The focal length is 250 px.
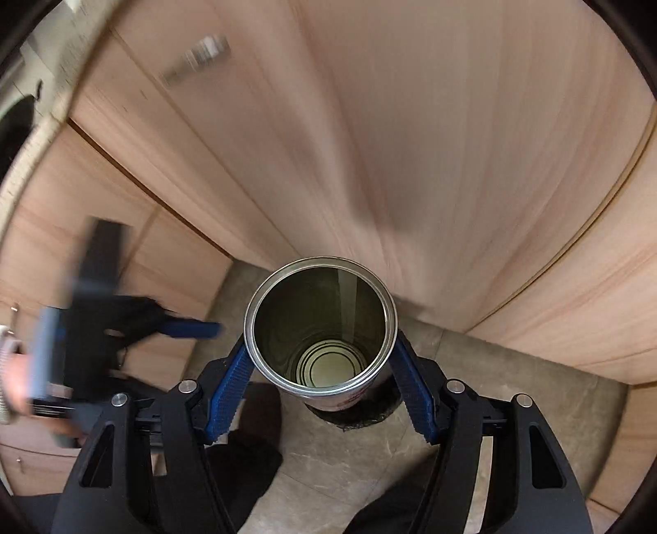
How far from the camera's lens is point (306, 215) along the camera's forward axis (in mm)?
288

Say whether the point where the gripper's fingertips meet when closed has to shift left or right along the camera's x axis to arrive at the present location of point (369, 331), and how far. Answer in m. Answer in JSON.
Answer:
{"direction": "right", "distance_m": 0.023}

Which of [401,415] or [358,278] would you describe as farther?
[401,415]

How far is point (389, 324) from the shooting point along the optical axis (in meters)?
0.099

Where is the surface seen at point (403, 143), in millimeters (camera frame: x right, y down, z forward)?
(48, -80, 136)

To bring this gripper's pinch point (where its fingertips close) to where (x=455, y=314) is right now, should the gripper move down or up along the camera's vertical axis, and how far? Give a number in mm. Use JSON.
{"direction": "down", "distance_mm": 31}

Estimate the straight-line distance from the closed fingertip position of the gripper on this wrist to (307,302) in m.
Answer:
0.025

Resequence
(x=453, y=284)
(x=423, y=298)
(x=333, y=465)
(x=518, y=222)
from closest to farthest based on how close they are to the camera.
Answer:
(x=518, y=222)
(x=453, y=284)
(x=423, y=298)
(x=333, y=465)

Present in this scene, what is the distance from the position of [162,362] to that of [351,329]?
0.711 meters

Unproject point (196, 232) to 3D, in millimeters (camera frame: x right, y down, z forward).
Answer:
(-336, -112, 605)

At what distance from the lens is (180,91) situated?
0.470ft

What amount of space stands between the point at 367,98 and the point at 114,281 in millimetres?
152

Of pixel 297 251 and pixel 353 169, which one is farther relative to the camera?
pixel 297 251

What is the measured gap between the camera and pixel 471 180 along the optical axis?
0.135m

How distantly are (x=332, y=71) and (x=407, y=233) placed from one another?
166mm

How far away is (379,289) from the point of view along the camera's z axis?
10.8cm

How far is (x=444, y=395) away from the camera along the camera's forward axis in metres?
0.069

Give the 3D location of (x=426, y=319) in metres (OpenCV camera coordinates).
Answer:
(0.215, 0.093, 0.501)

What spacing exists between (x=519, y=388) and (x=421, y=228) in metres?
0.553

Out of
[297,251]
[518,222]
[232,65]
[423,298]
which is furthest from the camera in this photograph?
[297,251]

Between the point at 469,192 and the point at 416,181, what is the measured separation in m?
0.039

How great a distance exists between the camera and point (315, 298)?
0.134 meters

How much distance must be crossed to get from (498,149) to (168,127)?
11.58 inches

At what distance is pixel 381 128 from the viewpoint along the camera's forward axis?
0.131m

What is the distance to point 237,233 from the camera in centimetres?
48.8

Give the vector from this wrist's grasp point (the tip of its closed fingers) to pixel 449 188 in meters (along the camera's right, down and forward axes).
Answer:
(0.084, -0.096, 0.022)

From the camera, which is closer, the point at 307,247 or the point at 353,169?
the point at 353,169
